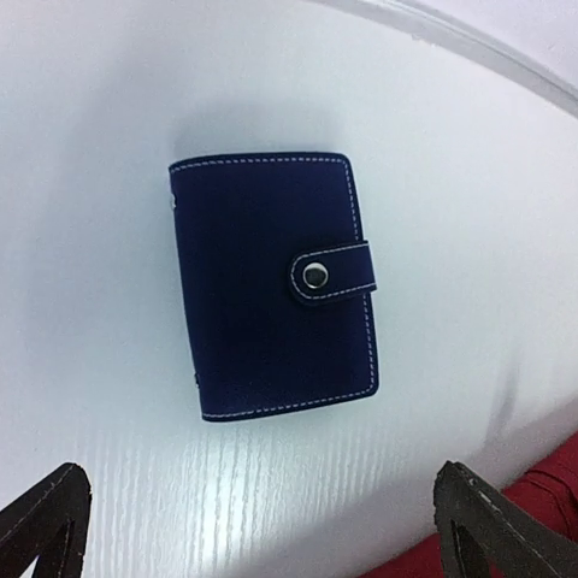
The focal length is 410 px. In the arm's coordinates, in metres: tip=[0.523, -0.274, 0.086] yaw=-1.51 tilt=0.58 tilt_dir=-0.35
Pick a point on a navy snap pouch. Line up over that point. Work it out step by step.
Navy snap pouch: at (278, 282)
Going straight down, the gripper lands at: (226, 424)
Error right in the picture ≈ 0.021 m
Error up in the picture ≈ 0.058 m
Picture right, in the arm's axes = (cos(yaw), sin(yaw)) = (cos(-1.51), sin(-1.51)) = (0.061, -0.998)
Picture up, in the arm's axes = (-sin(yaw), cos(yaw)) = (0.998, 0.061)
Move = error right × picture right + error up × picture up = 0.021 × (0.061, -0.998) + 0.058 × (0.998, 0.061) = (0.059, -0.017) m
Goal = tip + move = (0.523, -0.274) + (0.059, -0.017) = (0.582, -0.291) m
Distance to move = √(0.059² + (-0.017)²) = 0.061 m
Lined up to begin with (within 0.02 m)? 0.061 ≥ 0.02, so no
